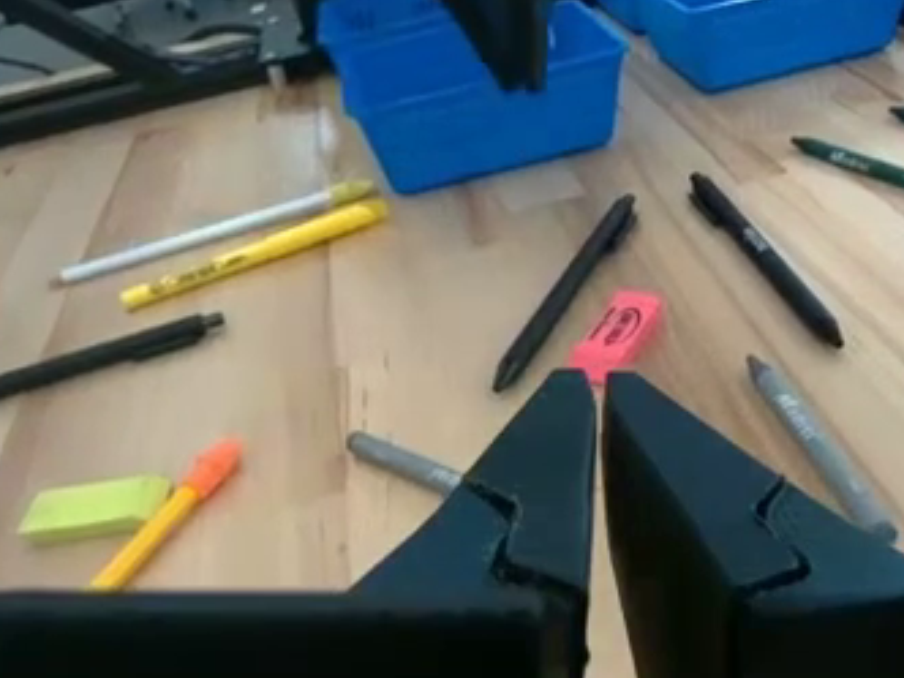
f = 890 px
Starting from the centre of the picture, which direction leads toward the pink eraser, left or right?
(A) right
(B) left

(A)

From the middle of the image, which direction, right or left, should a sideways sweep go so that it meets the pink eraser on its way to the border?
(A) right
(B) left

(A)

